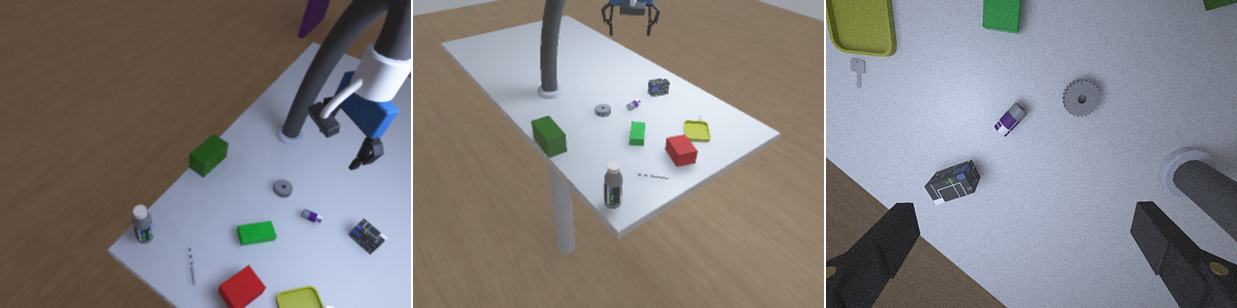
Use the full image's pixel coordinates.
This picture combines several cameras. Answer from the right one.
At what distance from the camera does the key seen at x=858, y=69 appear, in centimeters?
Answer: Estimated at 32.6 cm.
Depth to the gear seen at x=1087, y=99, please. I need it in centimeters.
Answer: 33.1 cm.
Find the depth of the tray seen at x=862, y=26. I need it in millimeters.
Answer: 306 mm from the camera.
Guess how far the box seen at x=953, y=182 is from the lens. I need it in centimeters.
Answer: I'd say 34.5 cm.
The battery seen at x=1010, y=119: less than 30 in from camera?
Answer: Yes.
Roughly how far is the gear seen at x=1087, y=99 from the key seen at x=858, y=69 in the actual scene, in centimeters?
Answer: Around 33.9 cm.
